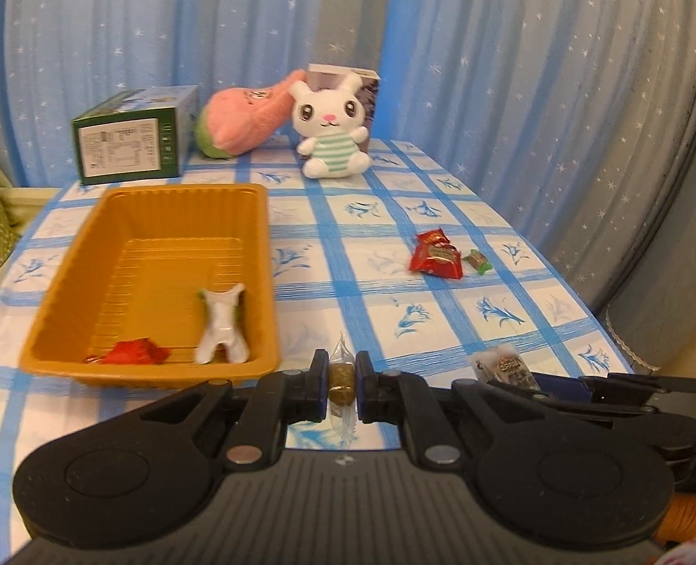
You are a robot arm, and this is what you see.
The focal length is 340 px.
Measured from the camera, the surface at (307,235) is 440 millimetres away.
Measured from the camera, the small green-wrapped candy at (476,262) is 443 millimetres away.
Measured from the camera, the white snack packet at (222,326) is 275 millimetres away.
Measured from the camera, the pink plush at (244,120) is 535 millimetres away.
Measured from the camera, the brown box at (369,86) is 550 millimetres away.
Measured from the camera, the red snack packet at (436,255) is 407 millimetres away.
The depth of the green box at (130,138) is 441 millimetres.
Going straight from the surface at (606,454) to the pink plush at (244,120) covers 631 millimetres.
